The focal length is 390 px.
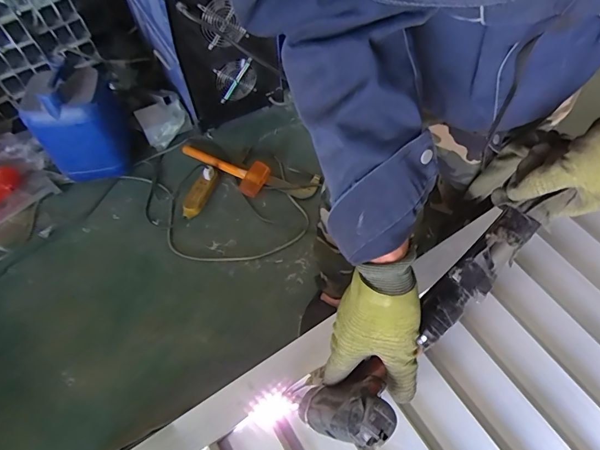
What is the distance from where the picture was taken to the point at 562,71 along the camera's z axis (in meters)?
0.438

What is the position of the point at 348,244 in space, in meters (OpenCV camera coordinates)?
(0.046, 0.018, 0.357)

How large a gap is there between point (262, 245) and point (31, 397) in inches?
26.62

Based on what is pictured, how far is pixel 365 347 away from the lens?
35.7 centimetres

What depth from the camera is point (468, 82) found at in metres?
0.459

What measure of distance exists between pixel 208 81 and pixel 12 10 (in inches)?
22.24

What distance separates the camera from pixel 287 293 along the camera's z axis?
3.638 ft

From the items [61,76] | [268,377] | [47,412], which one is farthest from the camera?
[61,76]

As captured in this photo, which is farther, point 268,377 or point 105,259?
point 105,259

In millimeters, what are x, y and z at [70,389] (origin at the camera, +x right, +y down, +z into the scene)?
(-565, 407, 1001)

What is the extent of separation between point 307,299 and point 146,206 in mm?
603

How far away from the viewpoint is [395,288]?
33.8 cm

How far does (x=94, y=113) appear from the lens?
1121 mm

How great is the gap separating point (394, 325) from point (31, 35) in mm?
1450

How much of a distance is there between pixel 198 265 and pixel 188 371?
300 millimetres

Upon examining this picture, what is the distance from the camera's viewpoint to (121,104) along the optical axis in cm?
144.2

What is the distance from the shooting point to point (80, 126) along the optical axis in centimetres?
115.6

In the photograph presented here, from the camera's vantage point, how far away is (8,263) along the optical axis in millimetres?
1178

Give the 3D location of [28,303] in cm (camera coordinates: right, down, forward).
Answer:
(-74.9, 21.9, 113.4)

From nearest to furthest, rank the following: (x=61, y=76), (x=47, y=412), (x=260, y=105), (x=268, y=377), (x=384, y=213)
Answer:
(x=384, y=213), (x=268, y=377), (x=47, y=412), (x=61, y=76), (x=260, y=105)

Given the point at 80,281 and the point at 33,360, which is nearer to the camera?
the point at 33,360

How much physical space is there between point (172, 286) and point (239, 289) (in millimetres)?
196

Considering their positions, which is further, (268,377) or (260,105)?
(260,105)
